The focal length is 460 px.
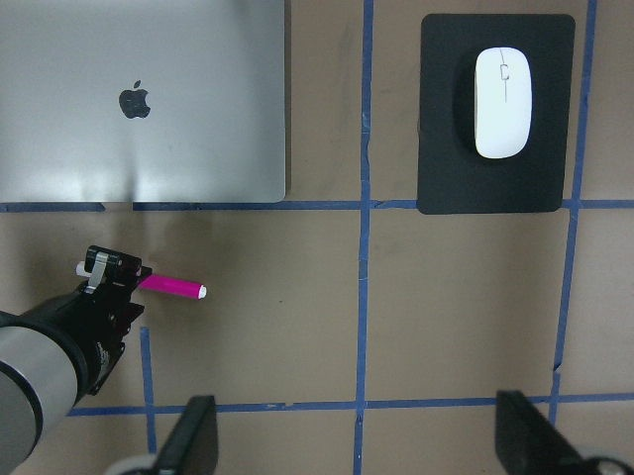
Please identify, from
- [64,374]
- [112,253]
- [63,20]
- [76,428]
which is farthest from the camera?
[76,428]

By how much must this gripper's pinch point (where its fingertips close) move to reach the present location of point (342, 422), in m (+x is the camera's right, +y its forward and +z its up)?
(0.016, 0.389, -0.163)

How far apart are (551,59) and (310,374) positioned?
43.6cm

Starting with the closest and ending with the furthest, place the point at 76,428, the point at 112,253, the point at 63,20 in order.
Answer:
the point at 112,253 < the point at 63,20 < the point at 76,428

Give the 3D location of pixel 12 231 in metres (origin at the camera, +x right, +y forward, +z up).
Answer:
(-0.327, 0.490, 0.007)

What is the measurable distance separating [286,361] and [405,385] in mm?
144

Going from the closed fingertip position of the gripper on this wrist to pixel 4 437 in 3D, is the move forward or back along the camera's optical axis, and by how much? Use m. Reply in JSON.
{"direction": "forward", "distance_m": 0.089}

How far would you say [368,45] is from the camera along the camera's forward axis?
476 mm

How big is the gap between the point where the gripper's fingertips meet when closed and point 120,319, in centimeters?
31.1

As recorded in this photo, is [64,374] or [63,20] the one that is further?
[63,20]

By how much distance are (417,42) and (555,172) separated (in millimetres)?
209

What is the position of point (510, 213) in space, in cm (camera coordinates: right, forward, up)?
(21.4, 51.6, 2.7)

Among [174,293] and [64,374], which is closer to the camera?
[64,374]

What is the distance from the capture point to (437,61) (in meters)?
0.48

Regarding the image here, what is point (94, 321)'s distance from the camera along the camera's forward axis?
35.3 centimetres

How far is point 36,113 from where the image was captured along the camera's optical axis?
0.46 metres

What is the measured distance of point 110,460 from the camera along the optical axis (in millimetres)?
542

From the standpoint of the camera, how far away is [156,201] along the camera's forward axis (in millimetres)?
488

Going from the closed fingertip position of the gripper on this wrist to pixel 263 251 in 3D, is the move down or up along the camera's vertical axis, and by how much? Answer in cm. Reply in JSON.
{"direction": "up", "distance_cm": 4.2}

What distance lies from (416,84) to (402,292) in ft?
0.75

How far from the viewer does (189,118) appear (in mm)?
474

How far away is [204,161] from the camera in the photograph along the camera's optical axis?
482 mm

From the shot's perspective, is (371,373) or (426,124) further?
(371,373)

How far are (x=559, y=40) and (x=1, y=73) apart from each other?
1.880 ft

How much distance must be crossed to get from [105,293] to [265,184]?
0.19 metres

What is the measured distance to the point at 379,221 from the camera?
1.669 feet

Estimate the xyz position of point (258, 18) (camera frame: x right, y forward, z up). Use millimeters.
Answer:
(-61, 459, 219)
